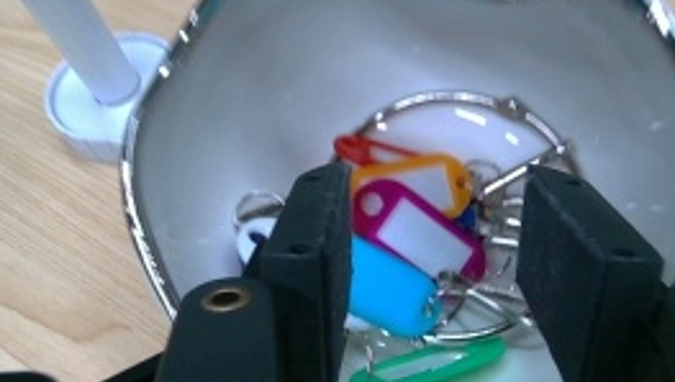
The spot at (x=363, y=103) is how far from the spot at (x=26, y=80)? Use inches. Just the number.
6.8
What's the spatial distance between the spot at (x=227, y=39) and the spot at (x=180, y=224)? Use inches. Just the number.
1.9
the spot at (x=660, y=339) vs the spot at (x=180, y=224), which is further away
spot at (x=180, y=224)
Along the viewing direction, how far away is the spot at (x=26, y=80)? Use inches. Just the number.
10.7
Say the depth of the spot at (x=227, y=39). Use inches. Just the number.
5.8
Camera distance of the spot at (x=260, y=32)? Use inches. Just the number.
6.1
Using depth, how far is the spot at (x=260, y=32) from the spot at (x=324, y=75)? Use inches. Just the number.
1.3
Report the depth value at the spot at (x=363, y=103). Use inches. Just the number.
7.5
